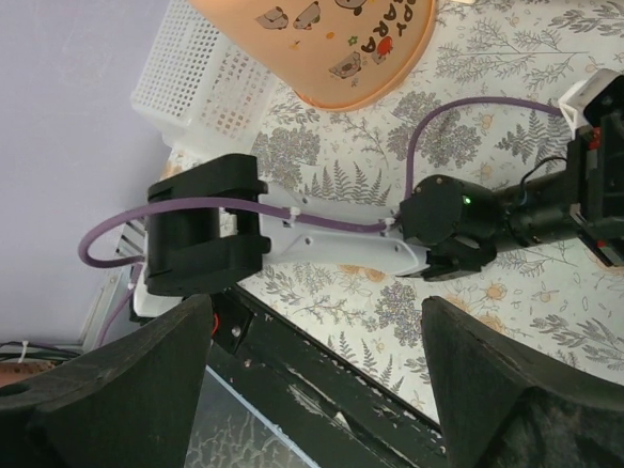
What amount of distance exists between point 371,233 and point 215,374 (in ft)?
1.339

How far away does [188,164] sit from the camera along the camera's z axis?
83.8 cm

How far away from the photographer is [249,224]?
1.135 ft

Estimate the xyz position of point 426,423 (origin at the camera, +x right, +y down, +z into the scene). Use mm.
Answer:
(124, 205, 491)

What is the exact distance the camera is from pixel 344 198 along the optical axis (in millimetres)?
616

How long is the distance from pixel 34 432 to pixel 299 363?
0.566 metres

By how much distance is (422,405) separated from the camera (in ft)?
1.628

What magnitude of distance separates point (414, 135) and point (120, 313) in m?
0.644

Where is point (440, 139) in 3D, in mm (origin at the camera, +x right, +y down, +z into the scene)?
(153, -112, 548)

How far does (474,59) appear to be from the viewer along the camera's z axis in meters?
0.542

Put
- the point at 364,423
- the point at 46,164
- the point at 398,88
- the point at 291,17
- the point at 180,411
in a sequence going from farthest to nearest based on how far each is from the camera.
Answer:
the point at 46,164 → the point at 398,88 → the point at 364,423 → the point at 291,17 → the point at 180,411

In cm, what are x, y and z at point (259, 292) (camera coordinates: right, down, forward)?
(-7.7, 8.5, 67.2)

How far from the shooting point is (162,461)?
0.102 metres

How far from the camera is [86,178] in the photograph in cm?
83.9

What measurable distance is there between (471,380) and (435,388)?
33mm

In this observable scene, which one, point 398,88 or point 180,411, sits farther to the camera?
point 398,88

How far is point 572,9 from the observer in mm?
487

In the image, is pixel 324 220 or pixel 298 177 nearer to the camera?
pixel 324 220

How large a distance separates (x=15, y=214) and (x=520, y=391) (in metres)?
0.885

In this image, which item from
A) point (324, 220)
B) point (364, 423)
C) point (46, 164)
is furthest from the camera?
point (46, 164)

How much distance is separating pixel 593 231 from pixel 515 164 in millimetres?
180

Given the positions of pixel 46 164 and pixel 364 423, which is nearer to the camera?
pixel 364 423

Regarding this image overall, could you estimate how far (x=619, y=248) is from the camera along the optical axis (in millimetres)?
337
